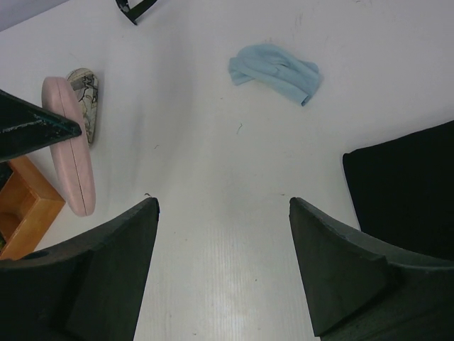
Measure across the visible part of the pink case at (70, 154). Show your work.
Real size: about 14.9 cm
Endpoints: (56, 77), (82, 216)
Size in the image = sqrt((82 - 56)^2 + (216 - 77)^2) = 141 px
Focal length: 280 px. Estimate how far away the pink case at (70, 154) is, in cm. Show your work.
Distance = focal length * real size / size in the image = 280 * 14.9 / 141 = 29.6 cm
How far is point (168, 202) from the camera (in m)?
0.400
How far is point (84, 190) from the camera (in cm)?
30.2
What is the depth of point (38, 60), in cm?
59.1
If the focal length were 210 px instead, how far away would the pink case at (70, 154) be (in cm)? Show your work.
Distance = focal length * real size / size in the image = 210 * 14.9 / 141 = 22.2 cm
